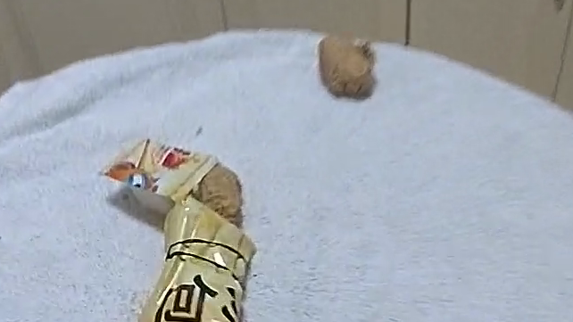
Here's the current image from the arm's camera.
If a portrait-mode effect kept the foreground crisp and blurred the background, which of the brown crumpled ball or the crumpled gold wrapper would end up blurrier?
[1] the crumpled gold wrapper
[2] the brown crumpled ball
[2]
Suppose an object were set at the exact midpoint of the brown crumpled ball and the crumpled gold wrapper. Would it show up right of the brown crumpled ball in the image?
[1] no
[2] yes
[1]
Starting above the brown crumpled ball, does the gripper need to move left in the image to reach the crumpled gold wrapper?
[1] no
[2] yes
[2]
